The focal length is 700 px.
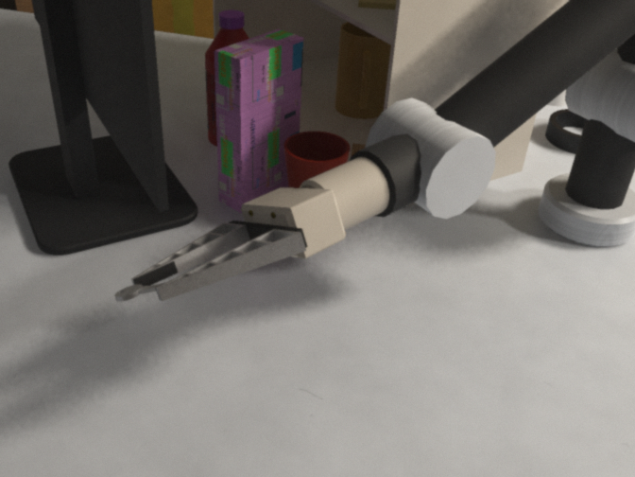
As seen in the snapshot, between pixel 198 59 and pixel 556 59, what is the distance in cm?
66.8

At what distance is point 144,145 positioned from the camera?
0.54 m

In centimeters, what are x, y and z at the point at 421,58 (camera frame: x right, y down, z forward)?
(10.2, -17.6, 69.3)

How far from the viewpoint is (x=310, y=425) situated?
0.54m

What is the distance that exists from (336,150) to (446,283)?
188 mm

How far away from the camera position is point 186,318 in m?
0.63

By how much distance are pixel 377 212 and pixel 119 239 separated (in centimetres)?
28.3

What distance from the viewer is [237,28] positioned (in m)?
0.82

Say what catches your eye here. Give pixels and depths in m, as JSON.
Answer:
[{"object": "key", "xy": [133, 291], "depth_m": 0.485}, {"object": "box", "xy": [256, 114], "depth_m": 0.718}, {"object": "monitor", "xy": [128, 104], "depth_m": 0.551}, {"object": "mug", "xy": [361, 73], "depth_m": 0.928}]

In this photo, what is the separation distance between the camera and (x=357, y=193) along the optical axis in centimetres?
55.9

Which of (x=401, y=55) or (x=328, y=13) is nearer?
(x=401, y=55)

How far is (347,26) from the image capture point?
94.7 centimetres

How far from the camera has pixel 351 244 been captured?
733 mm

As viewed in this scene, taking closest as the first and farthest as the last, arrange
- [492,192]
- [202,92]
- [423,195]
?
[423,195]
[492,192]
[202,92]

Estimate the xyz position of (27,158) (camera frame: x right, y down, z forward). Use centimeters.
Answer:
(-34.5, -9.5, 82.3)

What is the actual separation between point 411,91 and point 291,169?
0.474 ft

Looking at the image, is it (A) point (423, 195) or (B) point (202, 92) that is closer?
(A) point (423, 195)

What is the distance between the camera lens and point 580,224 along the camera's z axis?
74.1 centimetres
